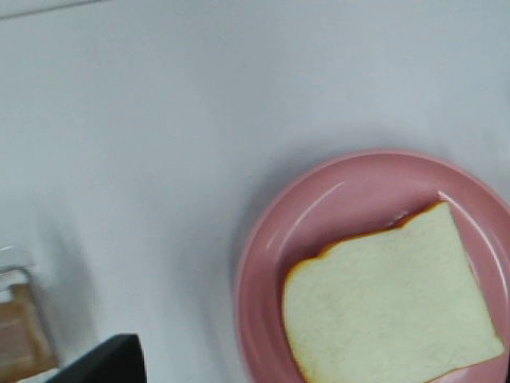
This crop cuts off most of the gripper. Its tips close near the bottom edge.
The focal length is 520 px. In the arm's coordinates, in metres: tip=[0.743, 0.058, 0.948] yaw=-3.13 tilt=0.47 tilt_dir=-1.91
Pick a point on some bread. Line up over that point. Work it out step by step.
Bread: pixel (386, 307)
Where the gripper would land: (261, 305)
Error right in the picture ≈ 0.077 m
Error up in the picture ≈ 0.000 m
Picture right, in the arm's axes = (cos(yaw), sin(yaw)) = (cos(-3.13), sin(-3.13)) = (-1.000, -0.012)
Picture up, in the arm's axes = (-sin(yaw), cos(yaw)) = (0.012, -1.000)
Move = error right · picture right + error up · picture up = 0.077 · (-1.000, -0.012) + 0.000 · (0.012, -1.000) = (-0.077, -0.001) m
Goal = tip + move = (0.743, 0.058) + (-0.077, -0.001) = (0.666, 0.057) m
Distance to move = √((-0.077)² + (-0.001)²) = 0.077 m
Lined up before moving (within 0.02 m)? 0.077 ≥ 0.02, so no
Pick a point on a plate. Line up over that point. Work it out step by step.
Plate: pixel (308, 202)
Where the gripper would land: (261, 305)
Error right in the picture ≈ 0.029 m
Error up in the picture ≈ 0.067 m
Picture right, in the arm's axes = (cos(yaw), sin(yaw)) = (cos(-3.13), sin(-3.13)) = (-1.000, -0.012)
Picture up, in the arm's axes = (-sin(yaw), cos(yaw)) = (0.012, -1.000)
Move = error right · picture right + error up · picture up = 0.029 · (-1.000, -0.012) + 0.067 · (0.012, -1.000) = (-0.028, -0.067) m
Goal = tip + move = (0.743, 0.058) + (-0.028, -0.067) = (0.715, -0.009) m
Distance to move = √((-0.028)² + (-0.067)²) = 0.073 m
Lined up before moving (within 0.02 m)? 0.073 ≥ 0.02, so no
